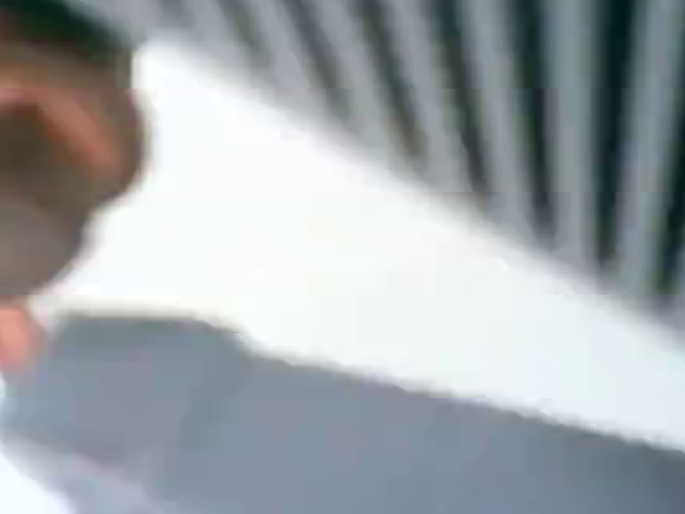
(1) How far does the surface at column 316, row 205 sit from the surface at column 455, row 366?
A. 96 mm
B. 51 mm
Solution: A
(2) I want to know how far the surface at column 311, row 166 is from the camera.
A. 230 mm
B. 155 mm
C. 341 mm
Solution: C
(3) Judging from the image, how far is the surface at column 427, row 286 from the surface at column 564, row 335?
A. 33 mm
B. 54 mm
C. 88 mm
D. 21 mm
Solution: B
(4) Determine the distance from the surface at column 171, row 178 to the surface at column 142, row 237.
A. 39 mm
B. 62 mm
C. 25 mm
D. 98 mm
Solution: A
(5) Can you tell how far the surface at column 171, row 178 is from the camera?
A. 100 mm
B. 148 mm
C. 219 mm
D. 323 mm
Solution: D
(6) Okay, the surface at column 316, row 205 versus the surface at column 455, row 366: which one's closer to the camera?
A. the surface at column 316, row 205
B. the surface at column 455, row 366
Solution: B
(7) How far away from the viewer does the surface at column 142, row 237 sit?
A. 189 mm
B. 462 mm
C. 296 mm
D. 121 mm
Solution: C
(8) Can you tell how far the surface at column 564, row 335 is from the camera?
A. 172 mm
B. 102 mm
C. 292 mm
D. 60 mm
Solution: C
